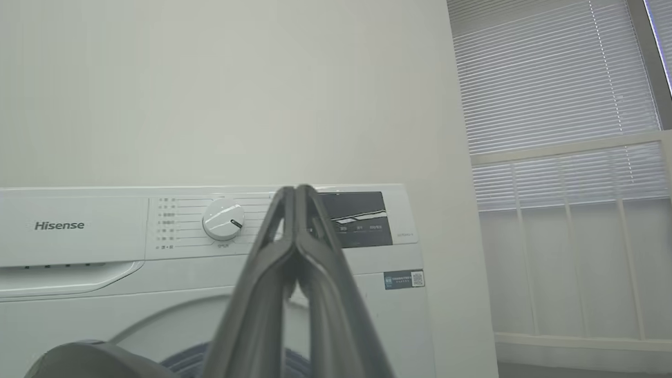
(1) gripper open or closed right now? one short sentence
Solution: The gripper looks closed, with its fingertips together.
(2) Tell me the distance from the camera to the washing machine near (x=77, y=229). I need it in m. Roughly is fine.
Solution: Roughly 0.4 m from the viewpoint.
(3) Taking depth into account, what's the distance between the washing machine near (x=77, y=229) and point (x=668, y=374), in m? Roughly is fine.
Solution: It comes to 2.3 m.
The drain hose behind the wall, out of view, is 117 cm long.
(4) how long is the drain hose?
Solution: 117 cm
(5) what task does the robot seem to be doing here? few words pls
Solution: operating a washing machine
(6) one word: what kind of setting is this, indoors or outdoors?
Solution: Indoors
